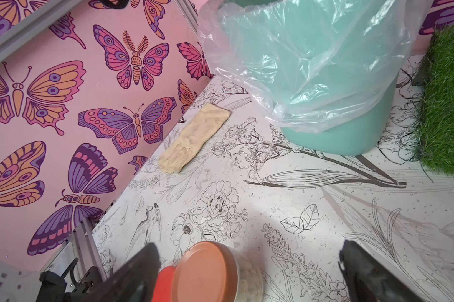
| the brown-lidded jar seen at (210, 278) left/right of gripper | left |
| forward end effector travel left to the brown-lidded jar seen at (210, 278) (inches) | 2.6 |
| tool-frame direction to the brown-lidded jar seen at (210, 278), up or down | down |
